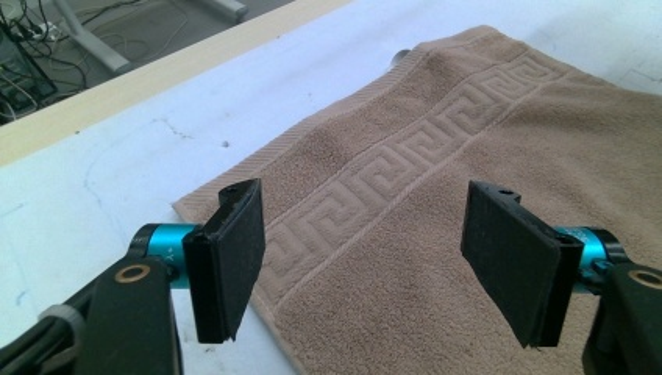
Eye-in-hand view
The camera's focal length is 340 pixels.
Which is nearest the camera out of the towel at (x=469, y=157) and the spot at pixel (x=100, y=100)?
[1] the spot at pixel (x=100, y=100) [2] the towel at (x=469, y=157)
[2] the towel at (x=469, y=157)
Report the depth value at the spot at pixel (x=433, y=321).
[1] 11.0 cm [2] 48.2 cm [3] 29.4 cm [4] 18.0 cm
[4] 18.0 cm
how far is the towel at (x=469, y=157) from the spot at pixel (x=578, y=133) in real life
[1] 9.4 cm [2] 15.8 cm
[1] 9.4 cm
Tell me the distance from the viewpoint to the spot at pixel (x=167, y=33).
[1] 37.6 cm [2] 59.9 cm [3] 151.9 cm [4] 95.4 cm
[3] 151.9 cm
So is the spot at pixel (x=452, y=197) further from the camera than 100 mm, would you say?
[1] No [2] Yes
[2] Yes
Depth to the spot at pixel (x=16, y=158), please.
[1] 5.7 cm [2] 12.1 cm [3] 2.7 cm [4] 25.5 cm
[4] 25.5 cm
